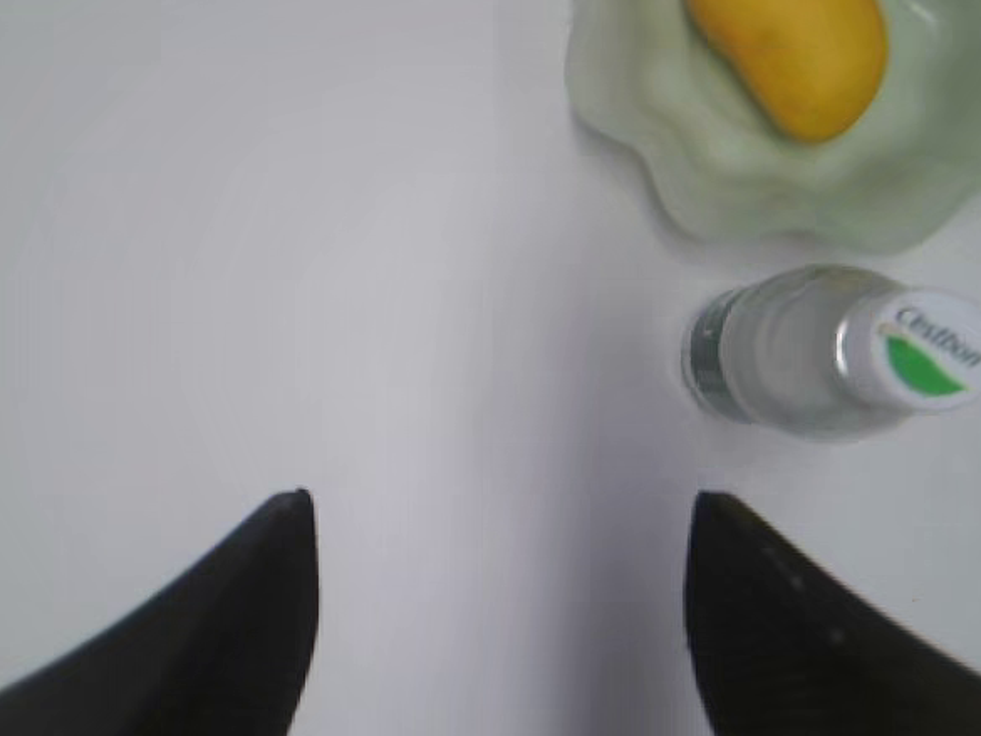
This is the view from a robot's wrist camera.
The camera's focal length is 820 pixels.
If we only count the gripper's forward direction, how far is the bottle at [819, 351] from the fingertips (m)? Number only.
0.106
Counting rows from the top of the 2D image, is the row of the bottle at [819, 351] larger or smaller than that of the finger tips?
smaller
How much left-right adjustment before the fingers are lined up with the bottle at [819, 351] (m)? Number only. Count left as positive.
-0.087
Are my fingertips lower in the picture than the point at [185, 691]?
no
